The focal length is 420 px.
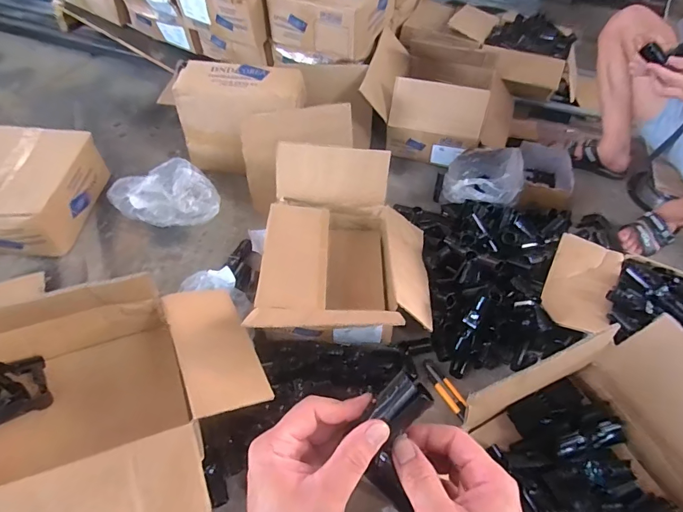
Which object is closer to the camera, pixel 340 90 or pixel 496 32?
pixel 340 90

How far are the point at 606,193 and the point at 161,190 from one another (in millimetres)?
1281

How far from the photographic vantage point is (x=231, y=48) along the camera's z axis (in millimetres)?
1342

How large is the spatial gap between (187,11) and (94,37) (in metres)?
0.63

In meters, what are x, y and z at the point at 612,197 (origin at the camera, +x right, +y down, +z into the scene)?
(0.835, -0.180, 1.301)

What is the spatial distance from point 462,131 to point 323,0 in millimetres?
540

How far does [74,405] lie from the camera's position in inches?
28.05

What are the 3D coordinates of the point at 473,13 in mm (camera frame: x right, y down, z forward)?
(510, -935, 1629)

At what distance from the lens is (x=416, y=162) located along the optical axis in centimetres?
134.5

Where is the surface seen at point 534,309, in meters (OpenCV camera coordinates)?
(0.400, 0.112, 0.876)

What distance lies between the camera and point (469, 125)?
122.3 centimetres

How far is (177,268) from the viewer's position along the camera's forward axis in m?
1.02

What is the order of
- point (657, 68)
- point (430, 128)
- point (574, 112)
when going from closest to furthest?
point (657, 68) < point (430, 128) < point (574, 112)

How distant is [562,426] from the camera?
0.74m

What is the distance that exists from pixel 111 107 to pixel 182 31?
35.3cm

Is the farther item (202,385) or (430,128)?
(430,128)

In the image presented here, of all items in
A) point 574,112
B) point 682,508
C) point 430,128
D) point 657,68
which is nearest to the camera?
point 682,508

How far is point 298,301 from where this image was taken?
0.83 metres

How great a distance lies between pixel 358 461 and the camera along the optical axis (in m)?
0.30

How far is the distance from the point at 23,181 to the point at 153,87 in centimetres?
62.2

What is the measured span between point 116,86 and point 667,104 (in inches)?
69.83

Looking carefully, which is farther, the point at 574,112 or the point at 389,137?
the point at 574,112

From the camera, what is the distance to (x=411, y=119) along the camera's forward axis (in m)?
1.26
